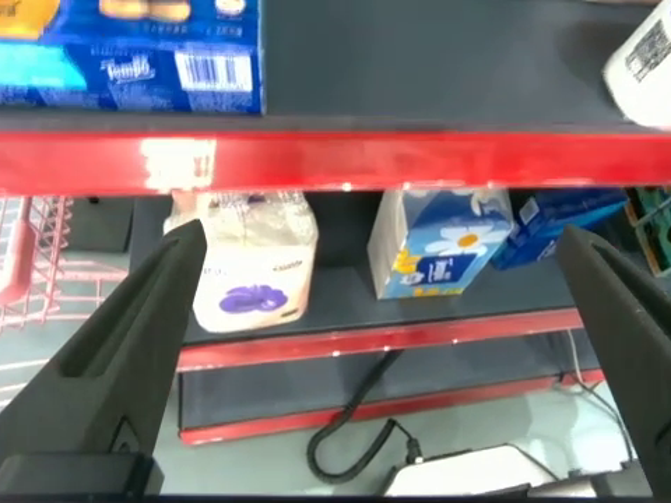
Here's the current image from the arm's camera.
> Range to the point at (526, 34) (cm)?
35.5 centimetres
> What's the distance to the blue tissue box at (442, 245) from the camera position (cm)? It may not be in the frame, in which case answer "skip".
55.3 centimetres
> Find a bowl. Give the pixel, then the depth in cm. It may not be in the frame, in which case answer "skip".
skip
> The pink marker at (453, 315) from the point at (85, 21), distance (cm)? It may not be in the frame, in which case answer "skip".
skip
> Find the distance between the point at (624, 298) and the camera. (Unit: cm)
9.5 centimetres
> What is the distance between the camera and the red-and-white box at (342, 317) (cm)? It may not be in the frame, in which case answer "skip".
skip
